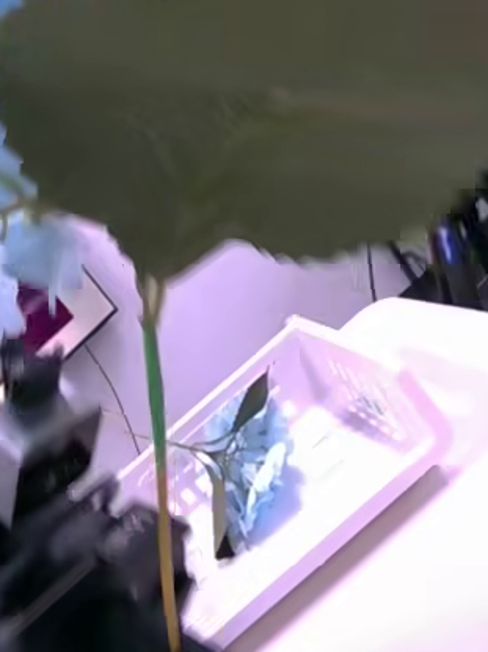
(1) Distance of the spot at pixel (x=394, y=475) from the lens? [centimeters]
Solution: 57.6 centimetres
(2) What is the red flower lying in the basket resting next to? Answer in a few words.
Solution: The flower there is blue, not red.
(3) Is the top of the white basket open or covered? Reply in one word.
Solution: Open
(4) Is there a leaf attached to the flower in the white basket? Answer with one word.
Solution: Yes
(5) How far does the blue flower @ (x=254, y=467) lie from the point of view of this shot? [centimeters]
Solution: 71.6 centimetres
(6) Which one is deeper in the image, the spot at pixel (x=273, y=398) or the spot at pixel (x=93, y=633)?
Solution: the spot at pixel (x=273, y=398)
(7) how far away is the spot at pixel (x=118, y=618) from the camera in this shot
[centimeters]
Solution: 22.1 centimetres
